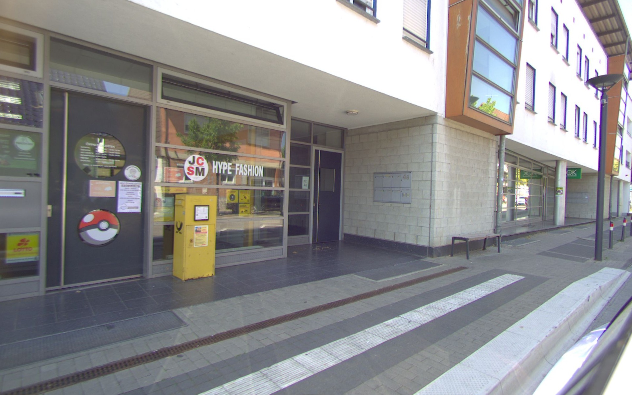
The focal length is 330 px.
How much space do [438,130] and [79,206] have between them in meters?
6.58

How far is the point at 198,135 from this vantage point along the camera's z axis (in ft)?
29.3

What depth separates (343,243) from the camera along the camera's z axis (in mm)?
8733

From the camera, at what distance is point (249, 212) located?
5.91 metres

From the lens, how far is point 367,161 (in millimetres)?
8500

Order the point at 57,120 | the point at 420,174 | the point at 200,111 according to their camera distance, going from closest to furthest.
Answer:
the point at 57,120
the point at 200,111
the point at 420,174

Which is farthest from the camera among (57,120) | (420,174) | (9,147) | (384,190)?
(384,190)

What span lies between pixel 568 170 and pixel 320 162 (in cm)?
1301

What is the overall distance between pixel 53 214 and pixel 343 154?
259 inches

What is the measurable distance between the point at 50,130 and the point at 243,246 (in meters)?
4.14

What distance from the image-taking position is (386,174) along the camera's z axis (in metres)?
8.03

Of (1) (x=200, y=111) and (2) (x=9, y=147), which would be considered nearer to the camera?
(2) (x=9, y=147)

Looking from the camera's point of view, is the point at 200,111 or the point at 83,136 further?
the point at 200,111

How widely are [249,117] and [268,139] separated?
1.39 metres

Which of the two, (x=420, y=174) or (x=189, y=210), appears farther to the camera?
(x=420, y=174)

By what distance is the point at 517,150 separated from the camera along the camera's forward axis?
12.6m

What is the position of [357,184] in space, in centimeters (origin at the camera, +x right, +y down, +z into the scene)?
(123, -24, 879)

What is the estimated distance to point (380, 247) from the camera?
317 inches

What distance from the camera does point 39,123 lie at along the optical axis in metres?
3.84

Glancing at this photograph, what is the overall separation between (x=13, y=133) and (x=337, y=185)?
670cm

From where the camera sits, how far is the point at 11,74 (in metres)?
3.63

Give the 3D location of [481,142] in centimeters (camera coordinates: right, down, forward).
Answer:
(436, -128, 841)

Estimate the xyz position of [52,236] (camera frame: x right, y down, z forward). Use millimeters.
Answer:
(-3223, 506, 4065)
